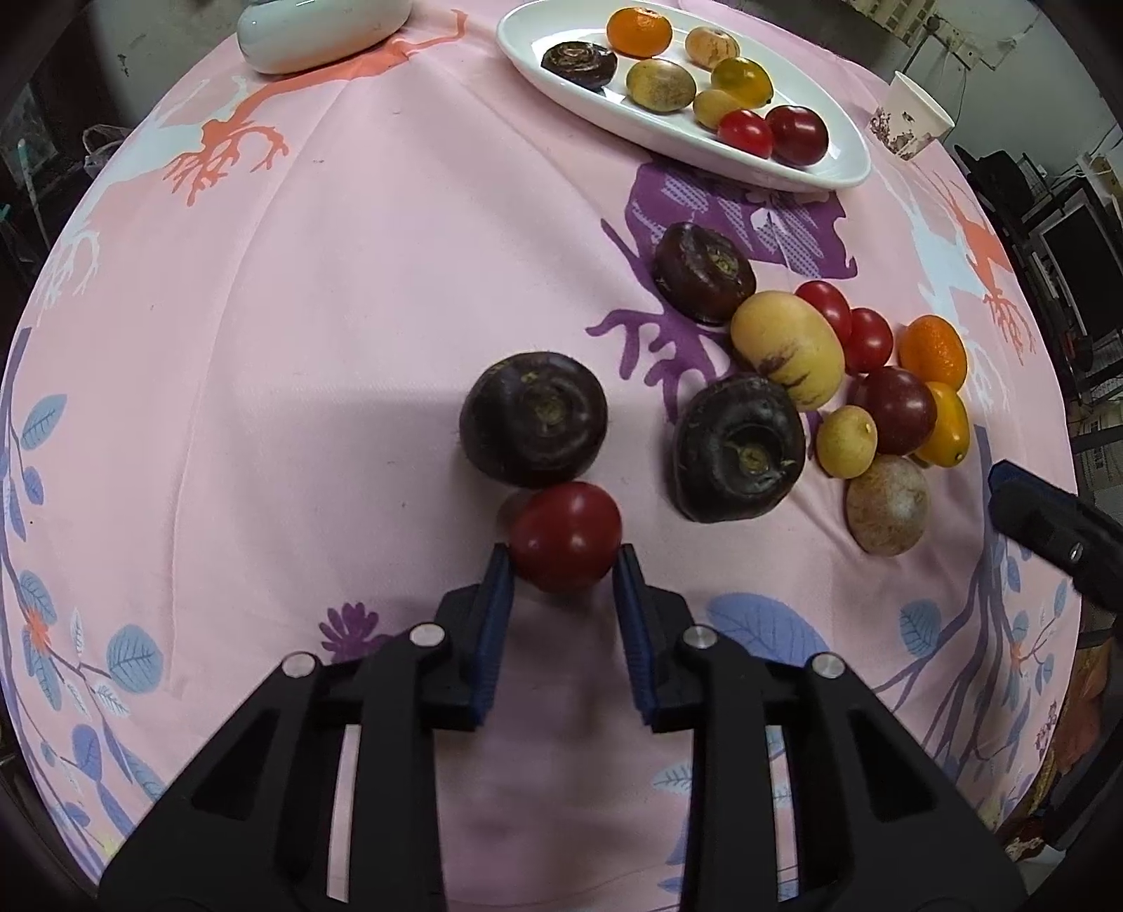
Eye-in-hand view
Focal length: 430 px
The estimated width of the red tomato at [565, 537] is 3.2 cm.
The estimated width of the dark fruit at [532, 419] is 4.3 cm.
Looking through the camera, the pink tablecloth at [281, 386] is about 12.5 cm away.
